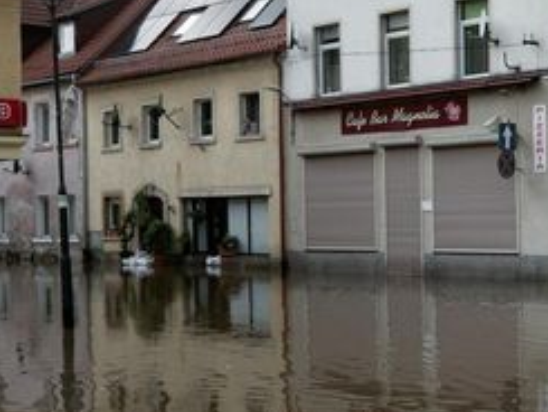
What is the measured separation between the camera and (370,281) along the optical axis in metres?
27.6

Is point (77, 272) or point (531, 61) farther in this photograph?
point (77, 272)

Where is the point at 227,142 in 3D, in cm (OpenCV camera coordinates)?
(-119, -164, 3348)

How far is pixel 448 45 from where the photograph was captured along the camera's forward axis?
1077 inches

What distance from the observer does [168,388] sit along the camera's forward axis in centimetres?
1178

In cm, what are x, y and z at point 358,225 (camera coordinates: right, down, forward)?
(197, 44, 2961)

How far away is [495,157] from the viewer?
86.8 feet

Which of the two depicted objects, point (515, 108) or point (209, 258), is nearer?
point (515, 108)

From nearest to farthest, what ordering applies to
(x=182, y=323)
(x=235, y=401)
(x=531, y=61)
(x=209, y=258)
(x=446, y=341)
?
1. (x=235, y=401)
2. (x=446, y=341)
3. (x=182, y=323)
4. (x=531, y=61)
5. (x=209, y=258)

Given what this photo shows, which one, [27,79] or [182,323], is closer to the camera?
[182,323]

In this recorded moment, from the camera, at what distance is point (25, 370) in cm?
1330

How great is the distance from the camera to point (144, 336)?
16.7 m

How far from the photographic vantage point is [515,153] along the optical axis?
25685 millimetres

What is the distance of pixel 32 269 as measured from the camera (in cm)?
3760

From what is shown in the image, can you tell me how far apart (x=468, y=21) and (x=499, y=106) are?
2.25 meters

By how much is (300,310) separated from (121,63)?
19133mm

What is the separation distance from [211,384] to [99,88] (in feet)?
90.1

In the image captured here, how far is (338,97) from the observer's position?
29847mm

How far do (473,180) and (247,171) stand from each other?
25.5ft

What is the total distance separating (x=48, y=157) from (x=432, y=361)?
30.0m

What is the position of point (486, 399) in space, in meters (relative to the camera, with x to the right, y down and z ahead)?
(1.74, 1.59, 10.42)

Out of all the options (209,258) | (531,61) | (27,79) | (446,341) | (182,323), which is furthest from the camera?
(27,79)

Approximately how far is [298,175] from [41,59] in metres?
15.4
